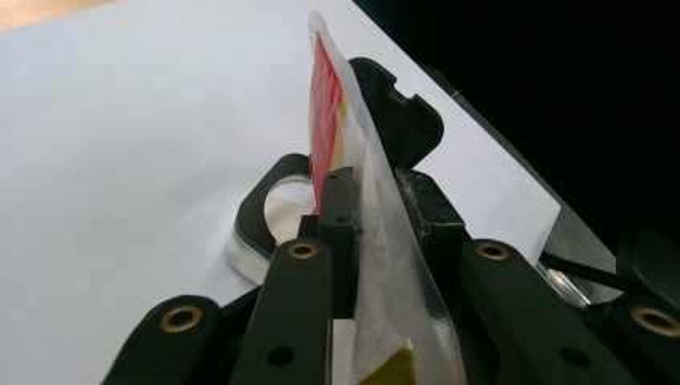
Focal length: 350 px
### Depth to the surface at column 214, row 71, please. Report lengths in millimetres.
342 millimetres.

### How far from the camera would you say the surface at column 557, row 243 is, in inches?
57.1 inches.

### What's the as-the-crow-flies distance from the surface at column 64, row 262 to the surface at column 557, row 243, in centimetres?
164.6 centimetres.

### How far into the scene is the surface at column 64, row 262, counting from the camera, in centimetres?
23.4 centimetres.

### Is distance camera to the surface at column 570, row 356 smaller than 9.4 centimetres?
Yep.

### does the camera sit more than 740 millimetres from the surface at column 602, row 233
Yep.

